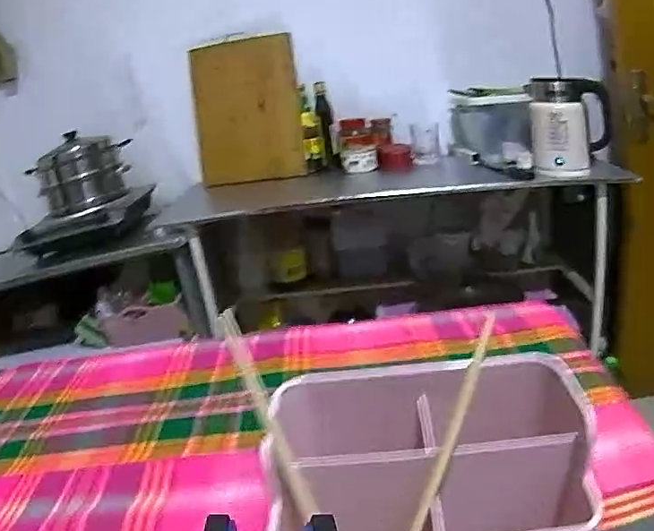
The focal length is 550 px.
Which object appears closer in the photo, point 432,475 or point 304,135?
point 432,475

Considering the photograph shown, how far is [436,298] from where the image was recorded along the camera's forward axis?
4.897 ft

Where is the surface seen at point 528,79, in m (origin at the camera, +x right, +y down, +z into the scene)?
(0.629, -0.610, 1.591)

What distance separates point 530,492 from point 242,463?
0.851ft

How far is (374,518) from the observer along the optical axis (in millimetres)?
247

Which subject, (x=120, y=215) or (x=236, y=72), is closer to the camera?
(x=120, y=215)

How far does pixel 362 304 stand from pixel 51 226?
0.922 metres

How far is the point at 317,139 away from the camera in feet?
5.261

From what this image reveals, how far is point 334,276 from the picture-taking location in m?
1.660

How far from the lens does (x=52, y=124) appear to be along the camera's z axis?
1624mm

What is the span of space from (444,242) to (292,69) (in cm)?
66.4

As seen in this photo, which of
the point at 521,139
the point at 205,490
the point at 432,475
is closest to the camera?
the point at 432,475

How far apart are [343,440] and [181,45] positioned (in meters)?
1.567

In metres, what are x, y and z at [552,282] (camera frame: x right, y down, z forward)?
(0.682, 0.023, 1.583)

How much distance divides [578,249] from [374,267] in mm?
614

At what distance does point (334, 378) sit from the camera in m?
0.283

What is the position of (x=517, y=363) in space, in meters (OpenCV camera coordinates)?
(0.100, 0.047, 0.272)

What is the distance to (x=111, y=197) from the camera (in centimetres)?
140.5

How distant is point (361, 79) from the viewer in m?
1.604

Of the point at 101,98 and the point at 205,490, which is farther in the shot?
the point at 101,98

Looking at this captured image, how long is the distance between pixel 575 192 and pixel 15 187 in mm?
1775

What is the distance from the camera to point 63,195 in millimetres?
1368

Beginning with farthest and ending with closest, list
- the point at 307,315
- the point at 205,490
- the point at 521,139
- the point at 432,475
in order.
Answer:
the point at 307,315, the point at 521,139, the point at 205,490, the point at 432,475
